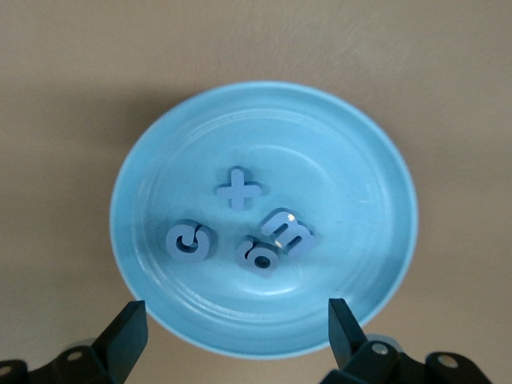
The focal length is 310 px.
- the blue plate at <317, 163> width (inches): 7.6
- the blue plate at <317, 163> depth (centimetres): 20.5
